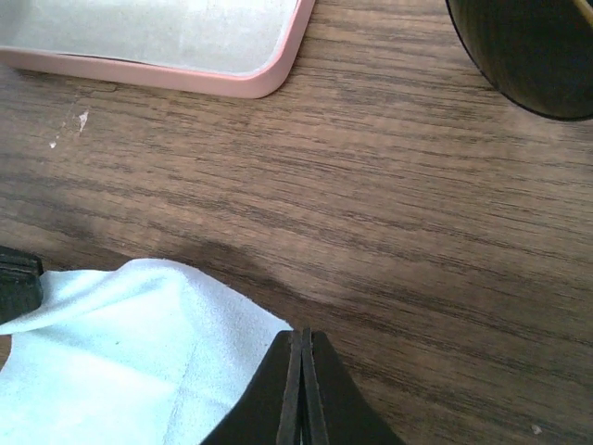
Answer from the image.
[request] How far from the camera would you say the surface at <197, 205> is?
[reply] I'd say 0.139 m.
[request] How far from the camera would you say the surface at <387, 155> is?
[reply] I'd say 0.128 m.
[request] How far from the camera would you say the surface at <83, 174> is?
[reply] I'd say 0.156 m.
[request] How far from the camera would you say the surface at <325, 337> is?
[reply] I'd say 0.088 m.
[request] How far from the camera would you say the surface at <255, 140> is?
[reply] I'd say 0.142 m.
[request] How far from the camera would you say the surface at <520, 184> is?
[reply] I'd say 0.115 m.
